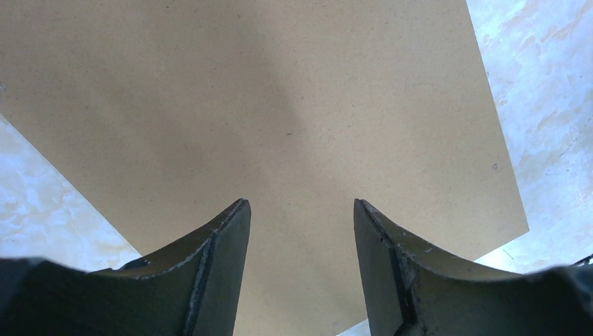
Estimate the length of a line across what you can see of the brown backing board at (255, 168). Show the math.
True span ~ 36.0 cm
Edges: (57, 168), (511, 168)
Span in pixels = 511 - 57 = 454 px
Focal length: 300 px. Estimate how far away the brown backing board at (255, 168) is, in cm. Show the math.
Depth = focal length * true span / span in pixels = 300 * 36.0 / 454 = 23.8 cm
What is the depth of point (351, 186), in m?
0.248
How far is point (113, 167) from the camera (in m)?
0.216
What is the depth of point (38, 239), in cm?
22.7
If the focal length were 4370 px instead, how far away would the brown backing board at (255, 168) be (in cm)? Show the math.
Depth = focal length * true span / span in pixels = 4370 * 36.0 / 454 = 346.5 cm
